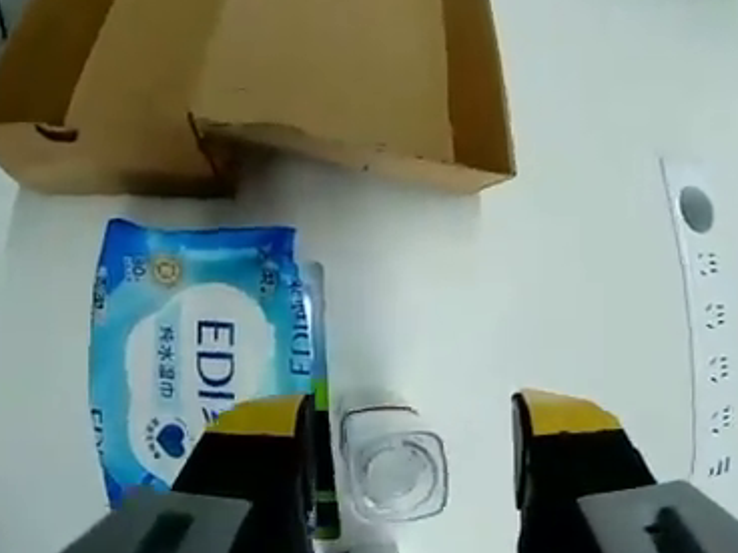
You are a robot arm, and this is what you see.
Operator: At what distance from the camera does the spot at <359, 225> appear (cm)? A rough figure will do.
Robot: Approximately 24 centimeters
Operator: Distance of the spot at <420, 253> from the lens (cm)? A rough figure will do.
Robot: Approximately 24 centimeters
Operator: is the camera less than 10 centimeters away from the spot at <660, 59>
Robot: No
